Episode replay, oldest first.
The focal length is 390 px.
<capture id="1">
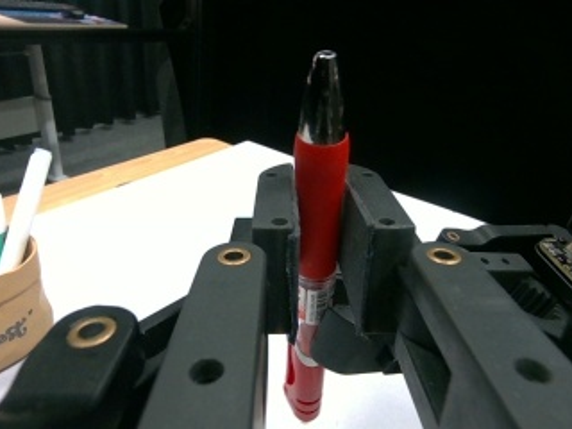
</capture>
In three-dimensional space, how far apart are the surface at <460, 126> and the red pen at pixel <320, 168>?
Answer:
Between the surface at <460, 126> and the red pen at pixel <320, 168>, the distance is 95 cm.
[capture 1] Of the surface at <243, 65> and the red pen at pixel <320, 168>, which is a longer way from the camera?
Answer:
Comparing the red pen at pixel <320, 168> and the surface at <243, 65>, the more distant object is the surface at <243, 65>.
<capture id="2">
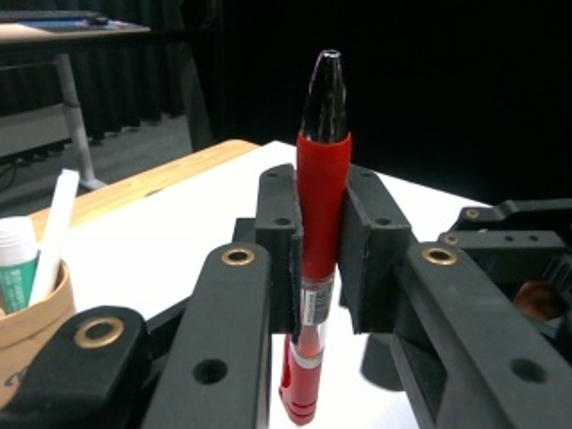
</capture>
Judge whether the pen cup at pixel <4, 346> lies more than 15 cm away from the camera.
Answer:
Yes
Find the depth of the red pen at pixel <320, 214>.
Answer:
The depth of the red pen at pixel <320, 214> is 10 cm.
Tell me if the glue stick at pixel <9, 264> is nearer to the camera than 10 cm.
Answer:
No
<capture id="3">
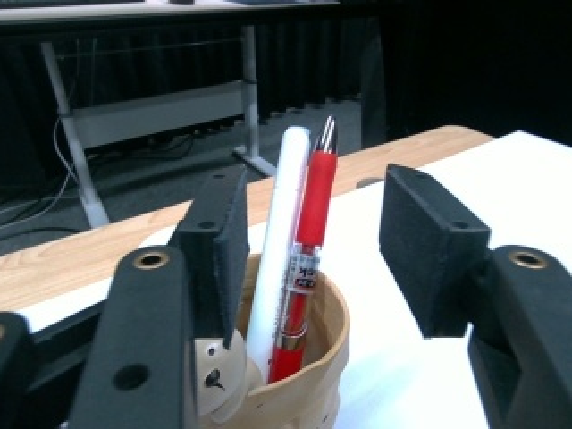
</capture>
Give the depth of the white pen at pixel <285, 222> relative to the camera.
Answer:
In this image, the depth of the white pen at pixel <285, 222> is roughly 16 cm.
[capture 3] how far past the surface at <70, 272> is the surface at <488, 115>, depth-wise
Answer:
Relative to the camera, the surface at <488, 115> is deeper than the surface at <70, 272> by 81 cm.
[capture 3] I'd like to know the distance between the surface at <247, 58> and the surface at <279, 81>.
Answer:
The straight-line distance between the surface at <247, 58> and the surface at <279, 81> is 68 cm.
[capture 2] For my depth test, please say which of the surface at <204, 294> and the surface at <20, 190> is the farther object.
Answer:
Out of the surface at <204, 294> and the surface at <20, 190>, the one further from the camera is the surface at <20, 190>.
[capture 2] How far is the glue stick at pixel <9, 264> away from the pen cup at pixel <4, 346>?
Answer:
The vector from the glue stick at pixel <9, 264> to the pen cup at pixel <4, 346> has a length of 5 cm.
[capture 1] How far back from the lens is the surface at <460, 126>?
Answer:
In camera coordinates, the surface at <460, 126> has a depth of 93 cm.
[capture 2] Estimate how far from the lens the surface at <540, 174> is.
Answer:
From where the picture was taken, the surface at <540, 174> is about 86 cm away.
